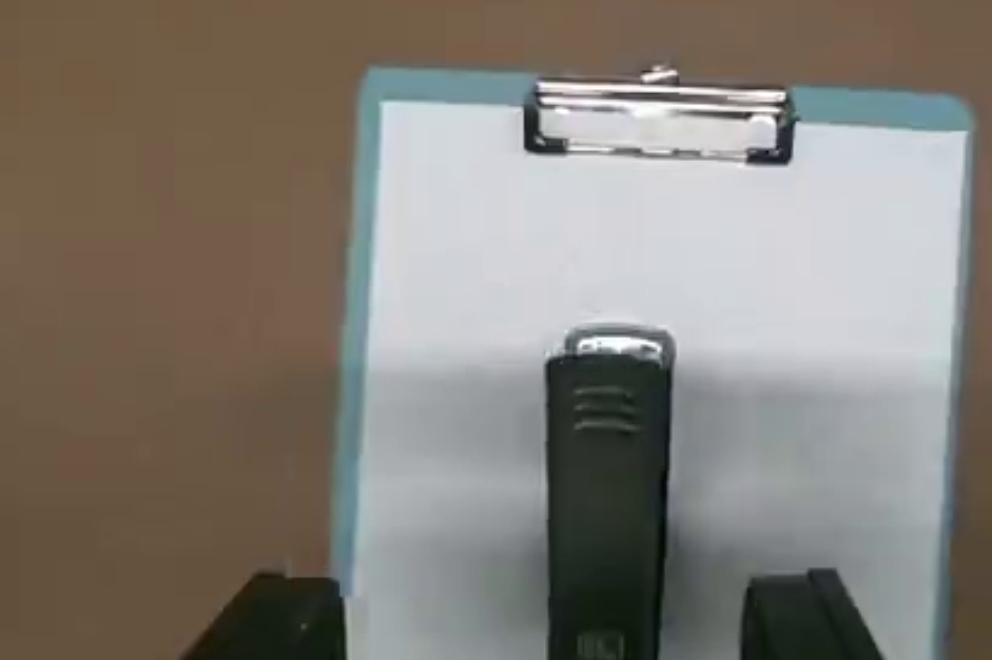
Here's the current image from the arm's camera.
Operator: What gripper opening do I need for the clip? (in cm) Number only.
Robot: 3.0
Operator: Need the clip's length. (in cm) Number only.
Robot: 9.5
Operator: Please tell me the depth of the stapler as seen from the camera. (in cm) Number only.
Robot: 27.1
